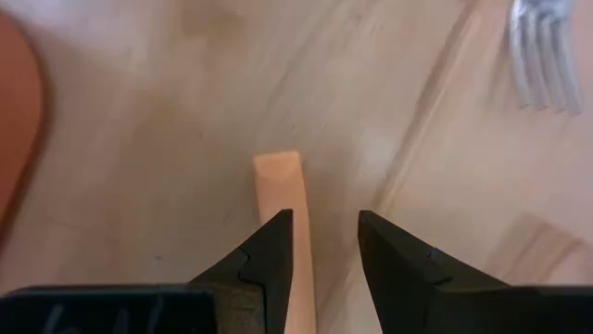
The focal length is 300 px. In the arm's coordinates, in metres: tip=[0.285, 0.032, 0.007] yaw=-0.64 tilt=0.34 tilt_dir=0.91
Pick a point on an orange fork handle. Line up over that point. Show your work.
Orange fork handle: at (277, 173)
Where the gripper would land: (322, 214)
Offset right in the picture: about -0.019 m
Offset up in the picture: about 0.017 m
Picture right, in the arm's axes = (cos(yaw), sin(yaw)) = (cos(-0.64), sin(-0.64)) = (0.802, -0.597)
Picture up, in the arm's axes = (-sin(yaw), cos(yaw)) = (0.597, 0.802)
Move = offset right * picture right + offset up * picture up = -0.019 * (0.802, -0.597) + 0.017 * (0.597, 0.802) = (-0.005, 0.025) m
New position = tip + move = (0.285, 0.032) + (-0.005, 0.025) = (0.280, 0.057) m
Distance to move = sqrt((-0.005)^2 + 0.025^2) = 0.025 m
Already lined up (within 0.02 m)? 0.025 >= 0.02, so no
